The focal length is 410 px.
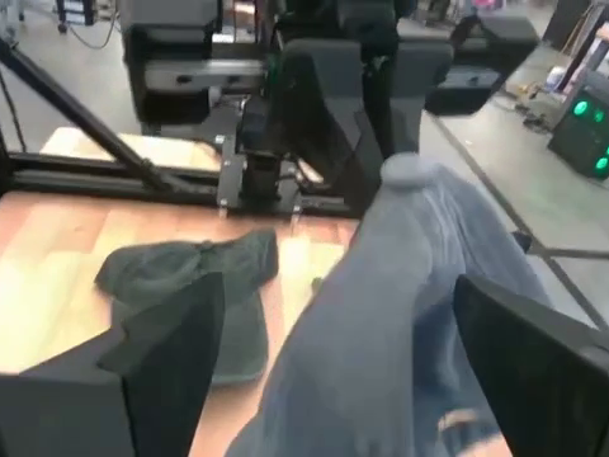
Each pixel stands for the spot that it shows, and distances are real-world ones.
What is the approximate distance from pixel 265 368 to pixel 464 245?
0.331m

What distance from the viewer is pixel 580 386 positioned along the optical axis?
0.064 meters

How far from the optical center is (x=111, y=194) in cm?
58.1

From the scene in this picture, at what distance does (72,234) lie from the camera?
0.517 m

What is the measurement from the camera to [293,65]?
0.163 metres

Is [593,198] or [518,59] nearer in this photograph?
[518,59]

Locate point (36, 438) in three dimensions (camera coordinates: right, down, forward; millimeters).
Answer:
(-29, 23, 43)

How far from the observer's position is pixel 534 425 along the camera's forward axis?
75 millimetres

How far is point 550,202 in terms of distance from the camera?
262.8 centimetres

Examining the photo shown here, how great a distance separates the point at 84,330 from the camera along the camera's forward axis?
1.372ft

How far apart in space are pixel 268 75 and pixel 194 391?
0.453 feet

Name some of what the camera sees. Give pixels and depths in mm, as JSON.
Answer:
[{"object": "lifted cap", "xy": [405, 292], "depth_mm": 105}]

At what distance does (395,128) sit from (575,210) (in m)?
2.976

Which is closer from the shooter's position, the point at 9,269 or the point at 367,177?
the point at 367,177

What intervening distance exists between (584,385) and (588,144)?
370.9 centimetres

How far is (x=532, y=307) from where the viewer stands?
8.2cm

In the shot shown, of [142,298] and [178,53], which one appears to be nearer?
[178,53]

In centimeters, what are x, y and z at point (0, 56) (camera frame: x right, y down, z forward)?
(-34.5, -19.5, 46.0)
